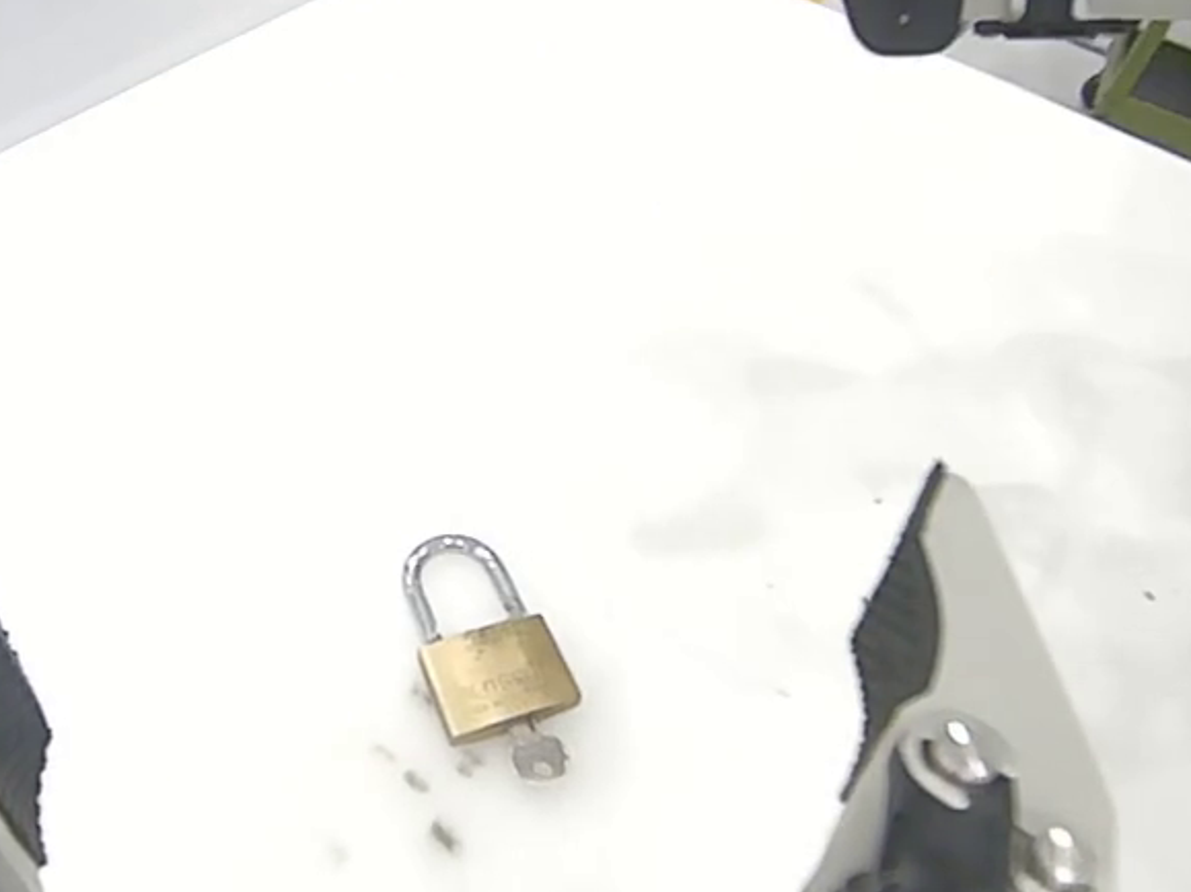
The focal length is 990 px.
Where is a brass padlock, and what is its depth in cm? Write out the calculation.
Position in the image: (496, 677)
Edges: (427, 539), (546, 778)
Apparent size = √((546 - 427)² + (778 - 539)²) = 267 px
Physical size ≈ 9.5 cm
Distance = focal length · physical size / apparent size = 990 · 9.5 / 267 = 35.2 cm
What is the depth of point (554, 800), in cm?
30.9
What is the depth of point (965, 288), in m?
0.511
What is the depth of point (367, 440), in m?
0.396
